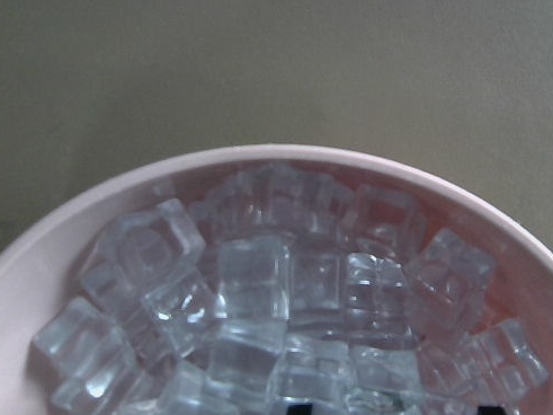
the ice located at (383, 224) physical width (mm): 28
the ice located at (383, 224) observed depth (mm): 180
